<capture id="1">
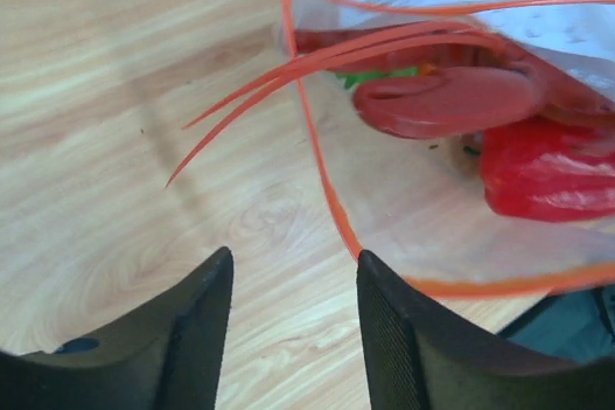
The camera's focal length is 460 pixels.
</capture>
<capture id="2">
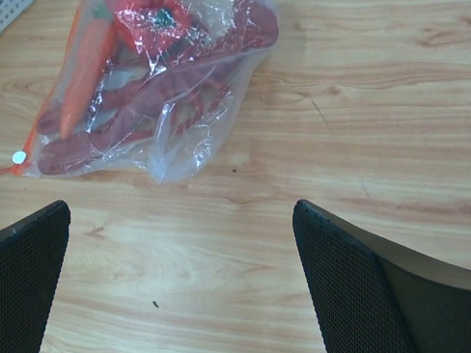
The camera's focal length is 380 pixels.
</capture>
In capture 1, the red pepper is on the right.
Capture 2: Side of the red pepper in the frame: left.
